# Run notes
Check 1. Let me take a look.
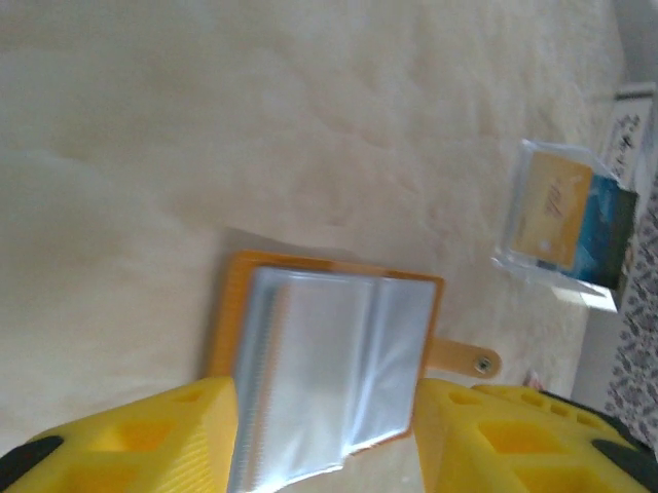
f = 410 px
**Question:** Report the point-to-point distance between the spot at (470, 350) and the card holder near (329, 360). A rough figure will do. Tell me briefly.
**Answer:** That's roughly 13 centimetres.

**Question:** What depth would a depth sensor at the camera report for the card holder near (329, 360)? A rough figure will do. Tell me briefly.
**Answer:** Its depth is about 18 centimetres.

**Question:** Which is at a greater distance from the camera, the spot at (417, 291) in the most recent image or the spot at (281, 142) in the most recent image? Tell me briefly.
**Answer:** The farther one is the spot at (417, 291) in the most recent image.

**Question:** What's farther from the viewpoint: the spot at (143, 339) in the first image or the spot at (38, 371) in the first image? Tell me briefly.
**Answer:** I'd go with the spot at (143, 339) in the first image.

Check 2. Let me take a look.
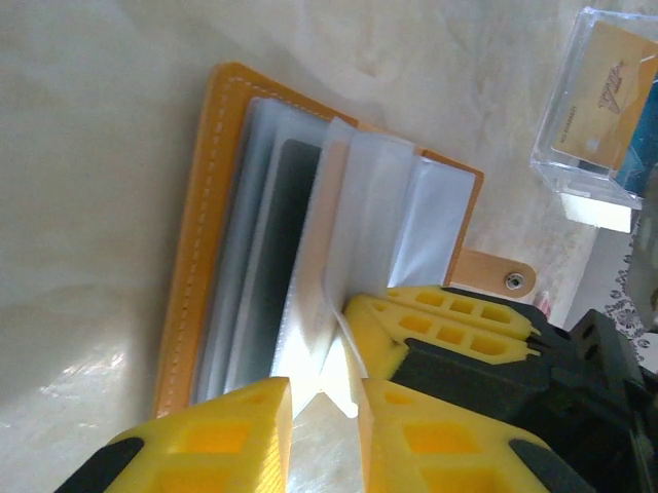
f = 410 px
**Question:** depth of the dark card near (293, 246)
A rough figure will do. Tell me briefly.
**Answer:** Estimated at 13 centimetres.

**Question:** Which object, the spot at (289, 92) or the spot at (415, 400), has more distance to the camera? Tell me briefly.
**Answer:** The spot at (289, 92) is the more distant one.

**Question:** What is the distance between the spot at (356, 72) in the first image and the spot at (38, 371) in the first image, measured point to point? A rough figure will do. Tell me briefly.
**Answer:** About 17 centimetres, straight-line.

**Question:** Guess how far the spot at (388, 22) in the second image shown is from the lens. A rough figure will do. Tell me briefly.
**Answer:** Around 13 centimetres.

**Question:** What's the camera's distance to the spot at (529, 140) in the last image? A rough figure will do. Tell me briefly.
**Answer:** About 26 centimetres from the camera.

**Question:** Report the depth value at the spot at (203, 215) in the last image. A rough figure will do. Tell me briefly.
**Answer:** About 10 centimetres from the camera.

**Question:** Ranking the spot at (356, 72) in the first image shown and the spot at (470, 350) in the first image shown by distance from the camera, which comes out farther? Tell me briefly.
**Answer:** the spot at (470, 350) in the first image shown

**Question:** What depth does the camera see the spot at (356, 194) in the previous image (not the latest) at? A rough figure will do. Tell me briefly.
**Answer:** The spot at (356, 194) in the previous image (not the latest) sits about 20 centimetres away.

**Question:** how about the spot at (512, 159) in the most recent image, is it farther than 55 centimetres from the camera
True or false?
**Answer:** False

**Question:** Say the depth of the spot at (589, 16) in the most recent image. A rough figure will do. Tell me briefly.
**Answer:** About 26 centimetres from the camera.

